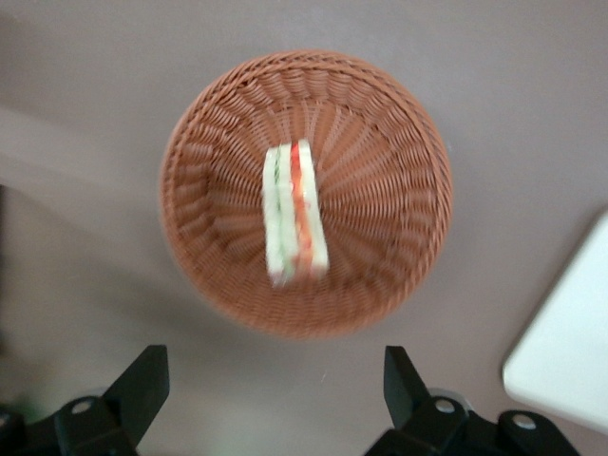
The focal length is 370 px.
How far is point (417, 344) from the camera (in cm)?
47.6
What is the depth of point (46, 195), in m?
0.438
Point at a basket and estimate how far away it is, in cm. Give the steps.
Position in the image: (378, 151)
Opposite edges: (161, 194), (450, 194)
Size in the image = 450 − 161 = 289 px
True size ≈ 29.0 cm
Depth = focal length × true size ÷ size in the image = 370 × 29.0 ÷ 289 = 37.1 cm
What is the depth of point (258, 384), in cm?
50.5
